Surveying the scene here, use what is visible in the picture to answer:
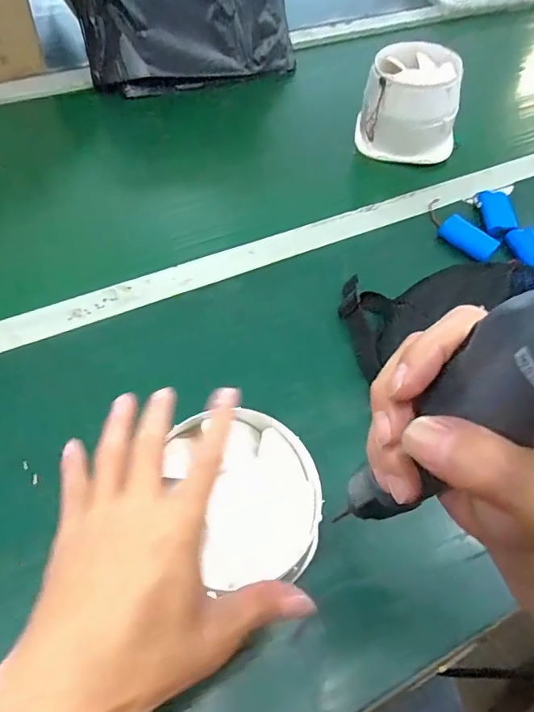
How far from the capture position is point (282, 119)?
825 mm

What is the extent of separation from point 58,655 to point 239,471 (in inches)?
6.29

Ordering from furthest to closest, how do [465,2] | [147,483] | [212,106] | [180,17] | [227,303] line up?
[465,2], [212,106], [180,17], [227,303], [147,483]

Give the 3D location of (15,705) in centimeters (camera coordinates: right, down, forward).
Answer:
(-9.2, 12.8, 17.9)

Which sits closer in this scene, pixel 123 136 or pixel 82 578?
pixel 82 578

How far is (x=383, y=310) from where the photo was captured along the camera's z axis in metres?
0.517

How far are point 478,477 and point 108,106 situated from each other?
773 millimetres

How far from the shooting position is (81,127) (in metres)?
0.750

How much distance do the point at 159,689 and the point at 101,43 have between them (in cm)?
78.4

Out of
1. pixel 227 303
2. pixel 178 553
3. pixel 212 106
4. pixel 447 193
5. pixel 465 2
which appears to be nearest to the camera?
pixel 178 553

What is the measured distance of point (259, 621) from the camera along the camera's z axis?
0.231m

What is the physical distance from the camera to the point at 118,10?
2.193 feet

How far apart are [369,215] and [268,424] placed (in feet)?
1.213

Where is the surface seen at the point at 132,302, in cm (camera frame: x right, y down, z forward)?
(-14.2, -5.7, 51.6)

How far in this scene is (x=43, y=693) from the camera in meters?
0.181

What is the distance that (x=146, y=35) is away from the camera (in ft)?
2.278

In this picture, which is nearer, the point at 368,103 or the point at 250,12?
the point at 368,103

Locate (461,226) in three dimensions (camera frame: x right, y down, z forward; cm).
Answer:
(22.8, -15.2, 57.3)

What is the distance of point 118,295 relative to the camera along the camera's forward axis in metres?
0.514

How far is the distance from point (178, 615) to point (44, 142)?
0.762m

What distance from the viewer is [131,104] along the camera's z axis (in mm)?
735

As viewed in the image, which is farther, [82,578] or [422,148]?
[422,148]

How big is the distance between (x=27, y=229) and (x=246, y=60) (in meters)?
0.445
